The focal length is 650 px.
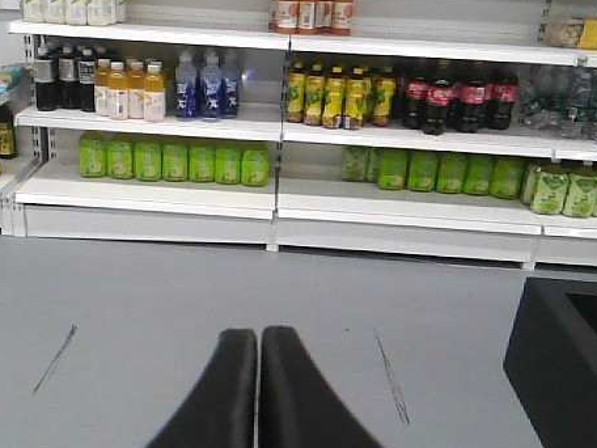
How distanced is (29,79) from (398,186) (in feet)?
4.603

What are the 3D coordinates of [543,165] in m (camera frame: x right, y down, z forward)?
(0.828, -0.199, 2.267)

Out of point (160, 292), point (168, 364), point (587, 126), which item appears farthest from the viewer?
point (587, 126)

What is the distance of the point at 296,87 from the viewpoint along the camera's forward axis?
7.096 ft

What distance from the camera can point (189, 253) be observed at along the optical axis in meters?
2.163

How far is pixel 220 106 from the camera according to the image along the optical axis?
7.138 feet

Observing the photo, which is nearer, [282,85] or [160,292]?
[160,292]

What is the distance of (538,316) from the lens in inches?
22.46

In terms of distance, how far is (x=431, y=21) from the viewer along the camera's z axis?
2.314 m

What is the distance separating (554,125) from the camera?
91.36 inches

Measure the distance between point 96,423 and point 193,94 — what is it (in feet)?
3.706

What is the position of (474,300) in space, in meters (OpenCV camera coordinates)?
(0.540, 0.237, 2.053)

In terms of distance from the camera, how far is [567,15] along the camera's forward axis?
7.605 feet

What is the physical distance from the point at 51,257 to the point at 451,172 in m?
1.407

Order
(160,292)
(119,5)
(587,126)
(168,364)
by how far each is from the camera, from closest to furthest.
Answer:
(168,364)
(160,292)
(119,5)
(587,126)

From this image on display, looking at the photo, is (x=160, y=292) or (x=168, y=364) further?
(x=160, y=292)

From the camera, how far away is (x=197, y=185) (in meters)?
2.304

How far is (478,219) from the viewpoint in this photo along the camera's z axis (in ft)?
7.278

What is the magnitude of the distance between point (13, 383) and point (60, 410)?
162 millimetres

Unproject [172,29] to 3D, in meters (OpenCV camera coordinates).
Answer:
(-0.411, -0.632, 2.073)

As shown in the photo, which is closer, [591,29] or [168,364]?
[168,364]

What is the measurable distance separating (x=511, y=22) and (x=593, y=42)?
0.302m

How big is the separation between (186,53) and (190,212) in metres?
0.528
